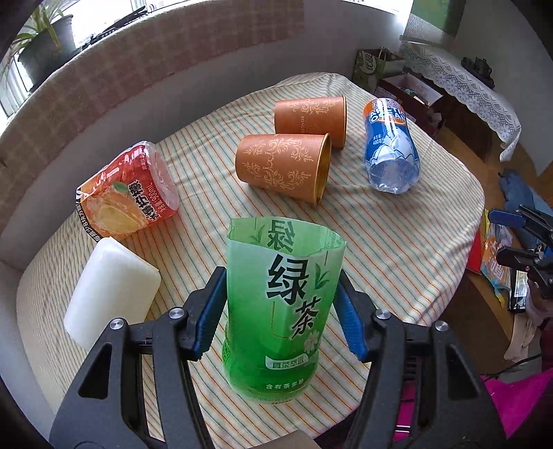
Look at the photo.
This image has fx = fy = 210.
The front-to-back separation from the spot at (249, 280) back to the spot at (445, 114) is 54.8 centimeters.
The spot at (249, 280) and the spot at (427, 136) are 39.2 centimeters apart.
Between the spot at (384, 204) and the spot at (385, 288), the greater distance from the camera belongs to the spot at (384, 204).
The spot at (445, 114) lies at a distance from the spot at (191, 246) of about 105.1 centimeters.
